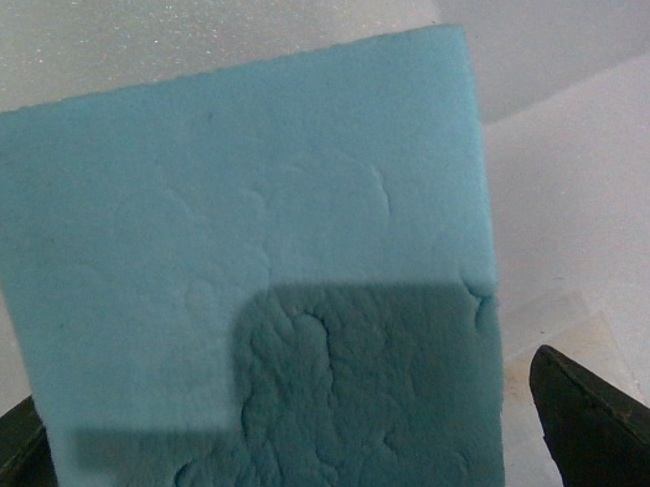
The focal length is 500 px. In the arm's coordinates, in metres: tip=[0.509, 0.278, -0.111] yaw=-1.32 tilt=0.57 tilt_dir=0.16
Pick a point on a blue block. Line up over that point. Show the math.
Blue block: pixel (244, 258)
Going straight down, the gripper lands at: (324, 359)
Offset right in the picture ≈ -0.017 m
Offset up in the picture ≈ 0.020 m
Picture right, in the arm's axes = (cos(yaw), sin(yaw)) = (cos(-1.32), sin(-1.32)) = (0.248, -0.969)
Picture up, in the arm's axes = (-sin(yaw), cos(yaw)) = (0.969, 0.248)
Move = offset right × picture right + offset up × picture up = -0.017 × (0.248, -0.969) + 0.020 × (0.969, 0.248) = (0.015, 0.021) m
Target = tip + move = (0.509, 0.278) + (0.015, 0.021) = (0.524, 0.299) m
Length of the move = √(0.015² + 0.021²) = 0.026 m
Lined up before moving (within 0.02 m)? 0.026 ≥ 0.02, so no
